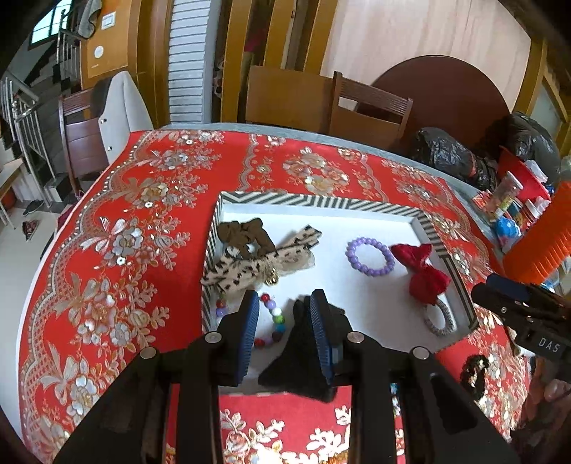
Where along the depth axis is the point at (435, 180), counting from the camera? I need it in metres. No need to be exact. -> 0.52 metres, roughly.
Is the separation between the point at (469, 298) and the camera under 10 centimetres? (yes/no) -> No
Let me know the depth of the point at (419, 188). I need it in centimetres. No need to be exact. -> Its depth is about 46 centimetres.
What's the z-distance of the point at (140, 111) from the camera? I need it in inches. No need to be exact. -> The point at (140, 111) sits about 24 inches away.
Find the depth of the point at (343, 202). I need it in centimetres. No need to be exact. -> I'd say 30 centimetres.
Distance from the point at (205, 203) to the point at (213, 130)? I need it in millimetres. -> About 236 millimetres apart.
